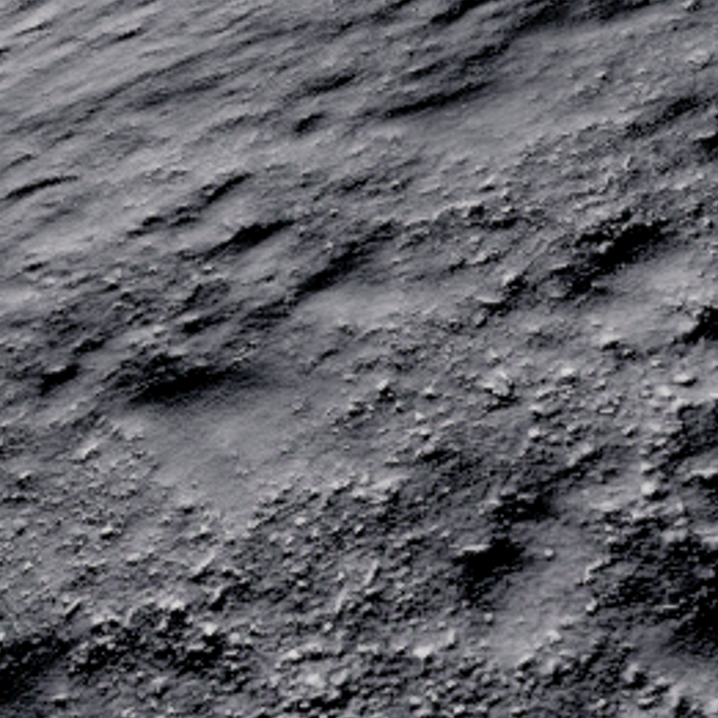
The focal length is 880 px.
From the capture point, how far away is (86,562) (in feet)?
20.5

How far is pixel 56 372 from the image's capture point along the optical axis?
780cm

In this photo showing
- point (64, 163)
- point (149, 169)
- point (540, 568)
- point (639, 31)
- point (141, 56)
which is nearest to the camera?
point (540, 568)

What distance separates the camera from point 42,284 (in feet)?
29.2

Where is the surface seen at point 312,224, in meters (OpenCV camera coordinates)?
(-0.46, -1.29, 8.33)

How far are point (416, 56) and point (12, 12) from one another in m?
12.6

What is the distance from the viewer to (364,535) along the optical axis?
231 inches

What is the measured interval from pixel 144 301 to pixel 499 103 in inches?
157

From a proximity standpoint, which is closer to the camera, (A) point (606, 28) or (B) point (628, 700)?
(B) point (628, 700)

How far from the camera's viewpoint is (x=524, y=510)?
5.72 meters

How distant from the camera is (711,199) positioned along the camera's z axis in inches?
280

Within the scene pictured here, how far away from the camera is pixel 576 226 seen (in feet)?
24.0

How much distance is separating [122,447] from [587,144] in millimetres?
4716

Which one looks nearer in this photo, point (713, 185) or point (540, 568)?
point (540, 568)

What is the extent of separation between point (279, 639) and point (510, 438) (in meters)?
1.89

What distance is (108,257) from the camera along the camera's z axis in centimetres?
893

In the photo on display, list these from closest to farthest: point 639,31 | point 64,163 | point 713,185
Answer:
point 713,185
point 639,31
point 64,163

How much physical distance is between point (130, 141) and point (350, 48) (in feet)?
10.0

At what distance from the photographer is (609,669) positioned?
5.03 meters

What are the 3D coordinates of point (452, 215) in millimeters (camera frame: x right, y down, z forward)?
(763, -1267, 7827)

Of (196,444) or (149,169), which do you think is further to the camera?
(149,169)

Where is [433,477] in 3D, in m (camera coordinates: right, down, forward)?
(0.41, 0.69, 6.02)

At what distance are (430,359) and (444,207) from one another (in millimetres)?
1805
